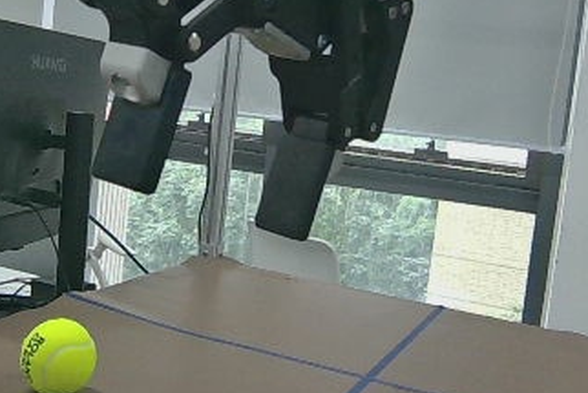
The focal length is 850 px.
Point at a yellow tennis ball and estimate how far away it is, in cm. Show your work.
Position in the image: (59, 357)
Edges: (21, 358), (97, 358)
Size in pixels = 97 − 21 = 76 px
Physical size ≈ 6.8 cm
Depth = focal length × physical size ÷ size in pixels = 850 × 6.8 ÷ 76 = 76.1 cm
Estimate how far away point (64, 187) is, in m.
1.22
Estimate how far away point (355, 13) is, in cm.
29.9
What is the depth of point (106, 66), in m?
0.24
